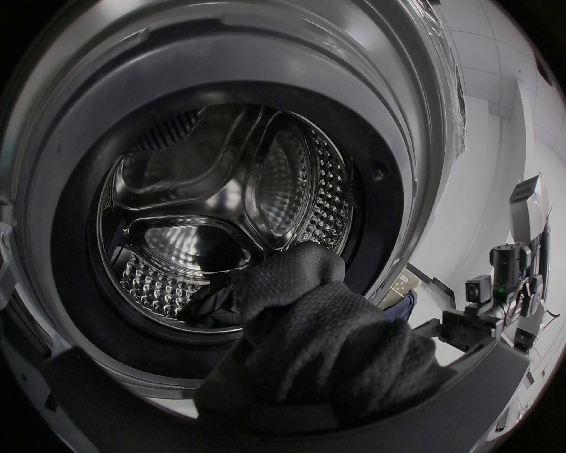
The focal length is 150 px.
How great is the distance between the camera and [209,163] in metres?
0.274

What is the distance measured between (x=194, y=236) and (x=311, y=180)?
0.352 m

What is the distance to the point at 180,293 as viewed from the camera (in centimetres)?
31.5

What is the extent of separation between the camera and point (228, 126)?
0.270 m

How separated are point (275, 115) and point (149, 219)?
1.205 ft

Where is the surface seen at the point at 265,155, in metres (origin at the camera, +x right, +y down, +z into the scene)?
(-0.040, -0.161, 0.326)

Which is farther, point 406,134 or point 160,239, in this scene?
point 160,239

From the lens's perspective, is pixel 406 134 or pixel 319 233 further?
pixel 319 233

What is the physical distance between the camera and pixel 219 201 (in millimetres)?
318

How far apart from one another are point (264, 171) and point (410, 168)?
12.11 inches

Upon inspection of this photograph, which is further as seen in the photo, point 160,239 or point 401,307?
point 401,307

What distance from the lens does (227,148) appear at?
0.279 meters

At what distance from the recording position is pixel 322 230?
16.85 inches

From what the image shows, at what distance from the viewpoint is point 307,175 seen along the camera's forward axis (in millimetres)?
426

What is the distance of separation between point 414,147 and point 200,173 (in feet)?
1.086

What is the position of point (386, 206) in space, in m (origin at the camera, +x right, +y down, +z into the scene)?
(0.098, -0.018, 0.127)

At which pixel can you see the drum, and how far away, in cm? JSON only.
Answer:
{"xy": [236, 178], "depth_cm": 30.7}

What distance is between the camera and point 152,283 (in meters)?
0.269
